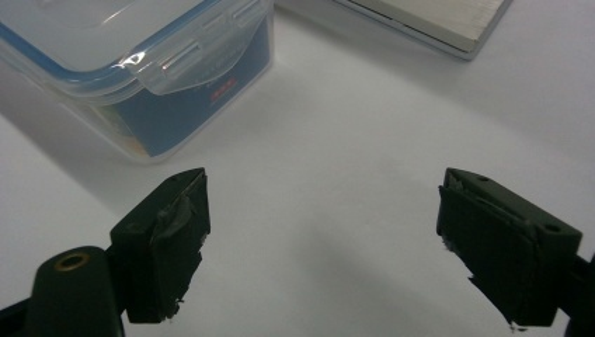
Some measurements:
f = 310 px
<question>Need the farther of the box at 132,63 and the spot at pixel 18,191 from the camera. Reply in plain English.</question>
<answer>I'd go with the spot at pixel 18,191.</answer>
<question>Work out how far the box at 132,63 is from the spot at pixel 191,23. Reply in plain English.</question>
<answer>3.0 centimetres or so.</answer>
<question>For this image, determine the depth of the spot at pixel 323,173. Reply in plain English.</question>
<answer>Roughly 17.1 centimetres.</answer>
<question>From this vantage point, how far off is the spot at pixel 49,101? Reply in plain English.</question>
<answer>Roughly 19.1 centimetres.</answer>
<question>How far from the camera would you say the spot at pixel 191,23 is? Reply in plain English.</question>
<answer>That's 12.6 centimetres.</answer>
